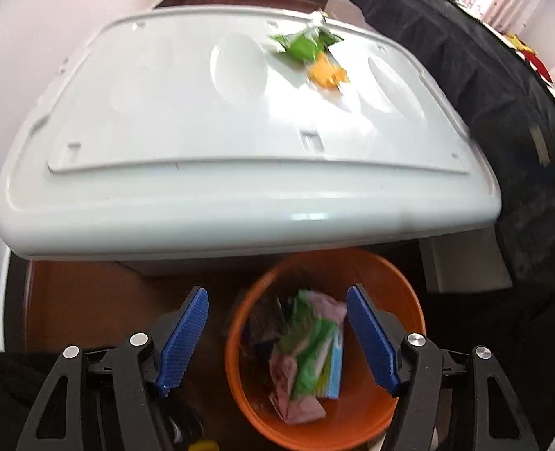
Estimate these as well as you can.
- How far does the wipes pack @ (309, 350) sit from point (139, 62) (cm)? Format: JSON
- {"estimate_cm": 43.3}
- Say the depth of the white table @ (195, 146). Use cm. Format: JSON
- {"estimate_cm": 19.6}
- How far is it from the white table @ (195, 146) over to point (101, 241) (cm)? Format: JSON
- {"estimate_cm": 10.7}
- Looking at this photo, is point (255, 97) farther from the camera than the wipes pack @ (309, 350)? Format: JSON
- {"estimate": false}
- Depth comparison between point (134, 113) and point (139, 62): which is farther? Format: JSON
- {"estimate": "point (139, 62)"}
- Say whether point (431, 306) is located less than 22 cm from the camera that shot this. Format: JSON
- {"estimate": false}
